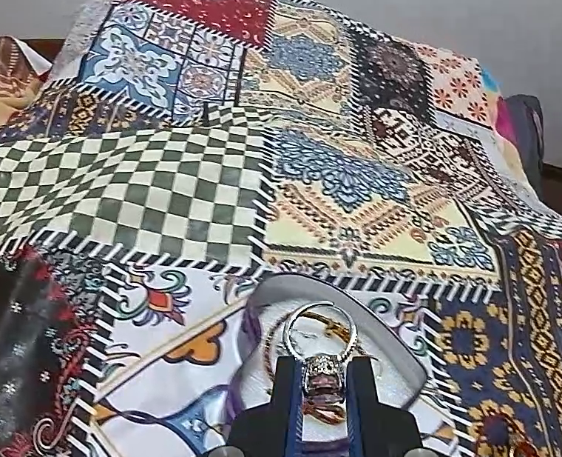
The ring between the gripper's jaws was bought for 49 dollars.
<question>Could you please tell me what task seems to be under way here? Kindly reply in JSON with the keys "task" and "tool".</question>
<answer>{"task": "picking up or placing a ring at an open box", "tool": "two-jawed gripper"}</answer>
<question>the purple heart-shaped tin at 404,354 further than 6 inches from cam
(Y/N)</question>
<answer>Y</answer>
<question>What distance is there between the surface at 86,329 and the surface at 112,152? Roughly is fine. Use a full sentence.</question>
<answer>A string stretched from the surface at 86,329 to the surface at 112,152 would measure 6 inches.</answer>
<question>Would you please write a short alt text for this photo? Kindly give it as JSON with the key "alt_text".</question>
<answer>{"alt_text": "A dark gripper holds a silver-coloured ring with a stone above an open box on a colourful patchwork-patterned cloth."}</answer>
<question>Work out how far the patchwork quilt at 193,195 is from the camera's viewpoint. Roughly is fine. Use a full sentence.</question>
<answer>In camera coordinates, the patchwork quilt at 193,195 has a depth of 12 inches.</answer>
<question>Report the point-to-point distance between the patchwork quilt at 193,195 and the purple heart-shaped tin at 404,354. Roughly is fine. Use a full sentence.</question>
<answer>A straight line from the patchwork quilt at 193,195 to the purple heart-shaped tin at 404,354 would be 7 inches long.</answer>
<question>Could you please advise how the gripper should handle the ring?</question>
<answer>Gently, without scratching the stone.</answer>
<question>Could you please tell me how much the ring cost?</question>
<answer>49 dollars</answer>
